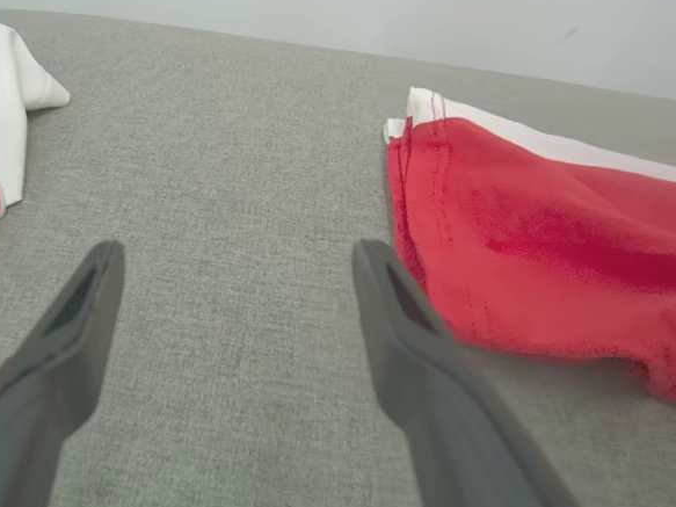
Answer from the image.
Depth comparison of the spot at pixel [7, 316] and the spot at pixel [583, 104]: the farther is the spot at pixel [583, 104].
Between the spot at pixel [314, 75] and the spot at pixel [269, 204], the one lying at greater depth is the spot at pixel [314, 75].
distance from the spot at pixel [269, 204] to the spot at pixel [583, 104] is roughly 0.272 meters
